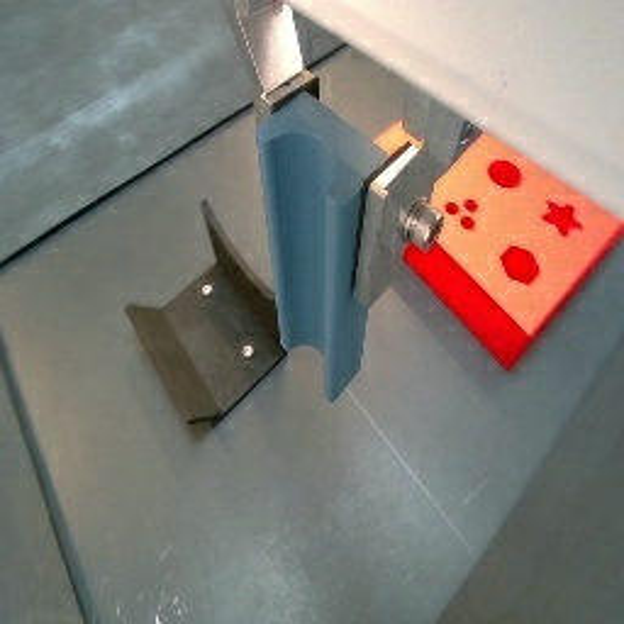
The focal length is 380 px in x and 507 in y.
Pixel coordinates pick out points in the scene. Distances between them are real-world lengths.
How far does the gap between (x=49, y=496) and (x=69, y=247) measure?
8.95 inches

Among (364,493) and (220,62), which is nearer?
(364,493)

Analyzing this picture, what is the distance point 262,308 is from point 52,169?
1.022 ft

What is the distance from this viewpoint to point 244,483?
0.327 m

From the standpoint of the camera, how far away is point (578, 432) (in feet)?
1.043

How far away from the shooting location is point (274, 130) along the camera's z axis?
124 mm

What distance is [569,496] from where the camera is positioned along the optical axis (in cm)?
28.3

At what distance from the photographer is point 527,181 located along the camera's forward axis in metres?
0.400

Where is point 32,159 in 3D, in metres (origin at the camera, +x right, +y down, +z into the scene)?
(-0.324, -0.138, 0.450)

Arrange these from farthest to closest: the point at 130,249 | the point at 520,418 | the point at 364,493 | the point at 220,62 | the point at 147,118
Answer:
1. the point at 220,62
2. the point at 147,118
3. the point at 130,249
4. the point at 520,418
5. the point at 364,493

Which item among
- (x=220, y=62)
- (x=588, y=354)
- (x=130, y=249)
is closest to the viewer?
(x=588, y=354)

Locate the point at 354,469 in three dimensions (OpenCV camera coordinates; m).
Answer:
(0.043, 0.100, 0.329)

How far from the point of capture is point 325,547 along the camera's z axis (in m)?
0.303

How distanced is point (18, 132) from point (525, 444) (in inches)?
23.40

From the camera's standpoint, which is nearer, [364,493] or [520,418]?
[364,493]

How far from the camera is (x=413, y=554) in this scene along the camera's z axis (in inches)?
11.73

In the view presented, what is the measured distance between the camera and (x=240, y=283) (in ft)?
1.262

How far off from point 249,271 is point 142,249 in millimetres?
172

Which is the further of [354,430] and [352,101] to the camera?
[352,101]

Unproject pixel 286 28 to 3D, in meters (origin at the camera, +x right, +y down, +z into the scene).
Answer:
(-0.006, -0.068, 0.120)

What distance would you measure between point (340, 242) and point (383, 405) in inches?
10.13

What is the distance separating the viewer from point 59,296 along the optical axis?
0.423 meters

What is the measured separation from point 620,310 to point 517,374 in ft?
0.428
